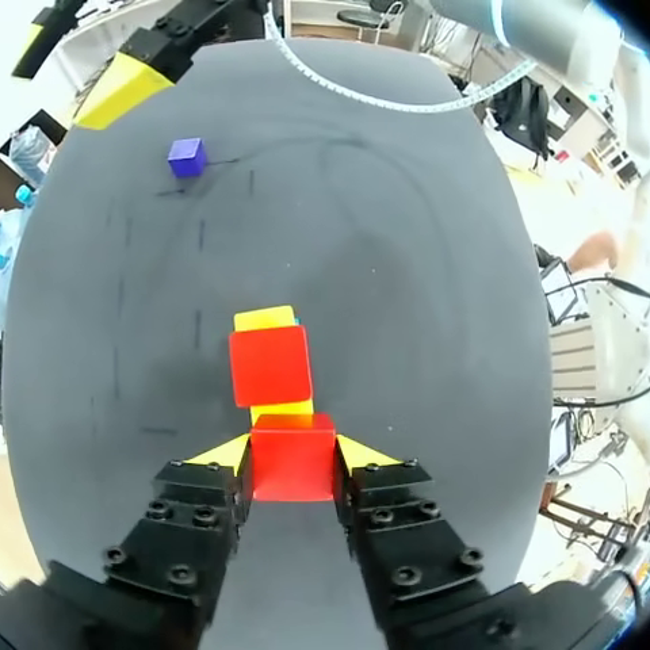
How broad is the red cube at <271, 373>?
0.030 m
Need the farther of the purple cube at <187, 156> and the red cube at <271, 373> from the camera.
the purple cube
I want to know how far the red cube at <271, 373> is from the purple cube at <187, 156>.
0.242 m
